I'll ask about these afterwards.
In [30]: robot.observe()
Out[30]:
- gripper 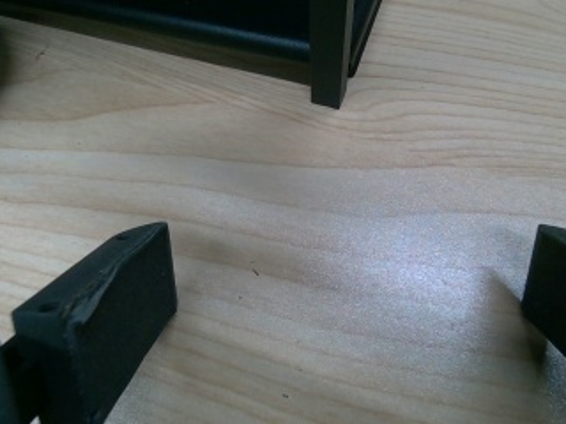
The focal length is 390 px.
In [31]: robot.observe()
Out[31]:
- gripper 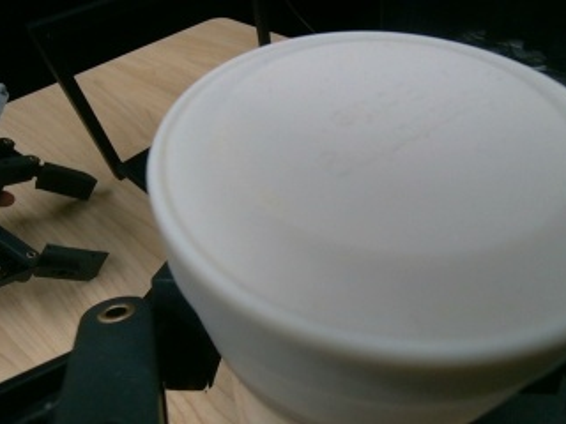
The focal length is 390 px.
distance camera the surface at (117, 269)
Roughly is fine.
27 centimeters
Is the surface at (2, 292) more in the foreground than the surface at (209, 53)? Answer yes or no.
Yes
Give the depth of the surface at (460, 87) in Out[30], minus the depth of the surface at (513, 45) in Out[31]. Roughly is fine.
-178 centimeters
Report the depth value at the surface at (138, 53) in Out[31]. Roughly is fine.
52 centimeters
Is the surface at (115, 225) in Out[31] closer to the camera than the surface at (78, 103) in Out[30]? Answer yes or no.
No
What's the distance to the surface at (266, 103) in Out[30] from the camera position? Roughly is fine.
8 centimeters
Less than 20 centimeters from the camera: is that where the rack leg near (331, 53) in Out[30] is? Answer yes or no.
Yes
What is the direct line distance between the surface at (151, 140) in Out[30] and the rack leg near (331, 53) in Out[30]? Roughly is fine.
4 centimeters
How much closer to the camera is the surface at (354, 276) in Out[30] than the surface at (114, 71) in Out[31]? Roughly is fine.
43 centimeters
